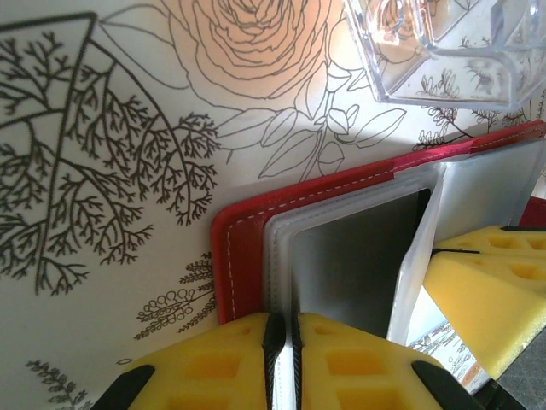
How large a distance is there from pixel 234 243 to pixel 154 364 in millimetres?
29

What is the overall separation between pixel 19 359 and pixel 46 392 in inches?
0.46

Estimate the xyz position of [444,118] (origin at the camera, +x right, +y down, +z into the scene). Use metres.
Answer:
(0.056, -0.029, 0.109)

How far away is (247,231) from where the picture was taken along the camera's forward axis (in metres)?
0.08

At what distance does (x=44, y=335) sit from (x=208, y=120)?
52mm

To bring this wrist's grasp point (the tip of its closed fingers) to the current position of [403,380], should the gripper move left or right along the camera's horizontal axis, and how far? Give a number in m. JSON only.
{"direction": "right", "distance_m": 0.021}

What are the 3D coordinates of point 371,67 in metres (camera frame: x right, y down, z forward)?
(0.024, -0.034, 0.082)

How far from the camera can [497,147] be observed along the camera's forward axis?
134mm

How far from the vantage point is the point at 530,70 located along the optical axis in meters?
0.13

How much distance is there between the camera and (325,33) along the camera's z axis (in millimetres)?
71

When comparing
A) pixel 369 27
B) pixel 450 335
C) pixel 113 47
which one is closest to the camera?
pixel 113 47

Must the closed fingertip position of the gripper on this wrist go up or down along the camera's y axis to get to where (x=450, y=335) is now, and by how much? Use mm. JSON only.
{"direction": "down", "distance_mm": 50}

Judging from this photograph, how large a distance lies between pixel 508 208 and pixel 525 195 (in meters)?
0.01

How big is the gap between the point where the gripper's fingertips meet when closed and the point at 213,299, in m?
0.02

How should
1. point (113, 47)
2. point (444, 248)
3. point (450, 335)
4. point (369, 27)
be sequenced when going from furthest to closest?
point (450, 335) > point (444, 248) > point (369, 27) > point (113, 47)

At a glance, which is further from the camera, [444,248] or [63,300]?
[444,248]

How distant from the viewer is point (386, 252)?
108 millimetres

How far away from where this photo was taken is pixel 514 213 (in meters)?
0.16

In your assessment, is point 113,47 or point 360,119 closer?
point 113,47

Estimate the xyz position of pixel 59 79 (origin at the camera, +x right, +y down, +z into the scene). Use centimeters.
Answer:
(-3.2, -1.9, 4.9)

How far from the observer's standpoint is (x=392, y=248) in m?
0.11

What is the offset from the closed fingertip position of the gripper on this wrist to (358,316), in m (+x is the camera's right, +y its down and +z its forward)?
(0.026, 0.003, 0.019)

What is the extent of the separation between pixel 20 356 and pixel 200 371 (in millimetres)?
34

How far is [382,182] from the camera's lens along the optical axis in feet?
0.33

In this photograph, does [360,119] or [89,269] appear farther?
[360,119]

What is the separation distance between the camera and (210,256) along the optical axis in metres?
0.08

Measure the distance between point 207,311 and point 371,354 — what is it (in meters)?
0.04
